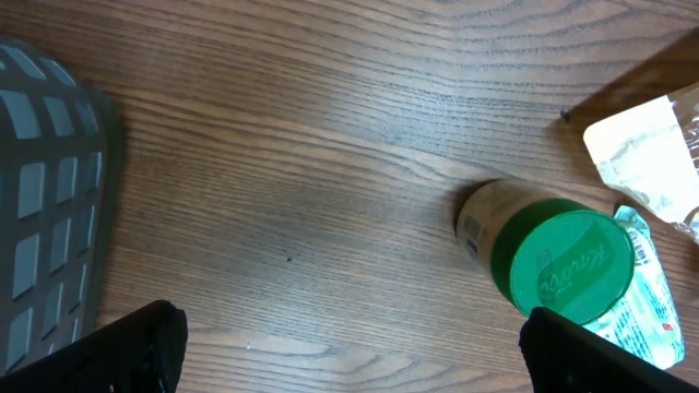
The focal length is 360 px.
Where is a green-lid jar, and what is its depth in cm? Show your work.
Location: (552, 249)
Opposite edges: (522, 312), (563, 197)
Size in pixels = √((563 − 522)² + (312 − 197)²) = 122 px
True size ≈ 6.4 cm
Depth = focal length × true size ÷ size in pixels = 360 × 6.4 ÷ 122 = 18.9 cm
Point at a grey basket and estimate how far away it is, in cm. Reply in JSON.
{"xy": [59, 119], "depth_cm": 15.9}
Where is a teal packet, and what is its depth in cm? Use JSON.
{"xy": [639, 323], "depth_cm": 24.9}
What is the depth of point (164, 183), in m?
0.243
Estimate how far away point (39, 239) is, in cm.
15.6
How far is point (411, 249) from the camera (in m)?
0.261
